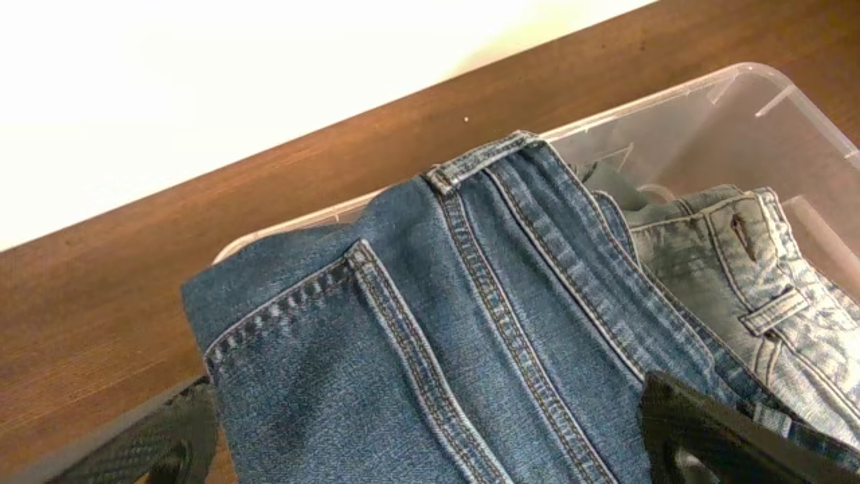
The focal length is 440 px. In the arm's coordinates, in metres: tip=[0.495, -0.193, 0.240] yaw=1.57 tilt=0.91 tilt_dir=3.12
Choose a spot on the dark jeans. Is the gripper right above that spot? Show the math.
Dark jeans: pixel (444, 338)
Going straight down, the gripper lands at: (419, 425)
Offset right in the image ≈ 0.011 m
Offset up in the image ≈ 0.039 m
Image right, in the arm's axes = (cos(yaw), sin(yaw)) = (cos(1.57), sin(1.57)) = (0.001, 1.000)
Image up, in the arm's axes = (-sin(yaw), cos(yaw)) = (-1.000, 0.001)
Move = offset right · image right + offset up · image up = 0.011 · (0.001, 1.000) + 0.039 · (-1.000, 0.001) = (-0.039, 0.011) m
Target = tip + move = (0.495, -0.193) + (-0.039, 0.011) = (0.456, -0.182) m
Length of the move = √((-0.039)² + 0.011²) = 0.041 m
Lined up (within 0.02 m)? 0.041 ≥ 0.02, so no
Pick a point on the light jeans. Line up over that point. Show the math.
Light jeans: pixel (753, 270)
Going straight down, the gripper lands at: (419, 425)
Offset right in the image ≈ 0.207 m
Offset up in the image ≈ 0.093 m
Image right, in the arm's axes = (cos(yaw), sin(yaw)) = (cos(1.57), sin(1.57)) = (0.001, 1.000)
Image up, in the arm's axes = (-sin(yaw), cos(yaw)) = (-1.000, 0.001)
Move = offset right · image right + offset up · image up = 0.207 · (0.001, 1.000) + 0.093 · (-1.000, 0.001) = (-0.093, 0.207) m
Target = tip + move = (0.495, -0.193) + (-0.093, 0.207) = (0.402, 0.014) m
Length of the move = √((-0.093)² + 0.207²) = 0.227 m
Lined up before the move (within 0.02 m)? 0.227 ≥ 0.02, so no
